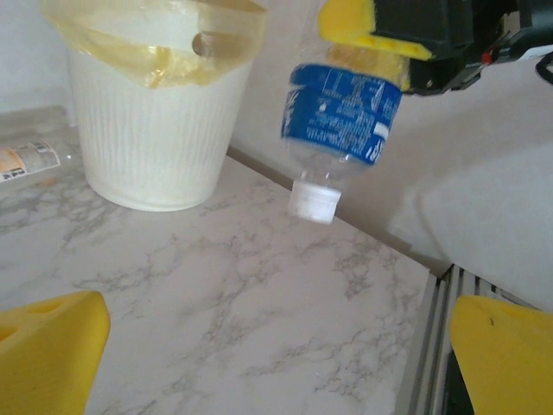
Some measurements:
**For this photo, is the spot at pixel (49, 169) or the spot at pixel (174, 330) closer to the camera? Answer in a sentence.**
In the comparison between the spot at pixel (49, 169) and the spot at pixel (174, 330), the closer to the camera is the spot at pixel (174, 330).

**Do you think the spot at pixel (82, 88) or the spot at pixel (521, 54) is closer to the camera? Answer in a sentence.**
Measured from the camera, the closer of the spot at pixel (82, 88) and the spot at pixel (521, 54) is the spot at pixel (521, 54).

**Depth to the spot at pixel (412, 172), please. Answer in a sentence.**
The spot at pixel (412, 172) sits 61.6 cm from the camera.

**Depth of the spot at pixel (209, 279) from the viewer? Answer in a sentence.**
The distance from the camera to the spot at pixel (209, 279) comes out to 44.6 cm.

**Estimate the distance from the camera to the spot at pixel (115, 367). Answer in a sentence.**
The range from the camera to the spot at pixel (115, 367) is 32.6 cm.

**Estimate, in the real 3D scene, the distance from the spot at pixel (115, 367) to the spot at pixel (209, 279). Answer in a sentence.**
distance from the spot at pixel (115, 367) to the spot at pixel (209, 279) is roughly 15.1 cm

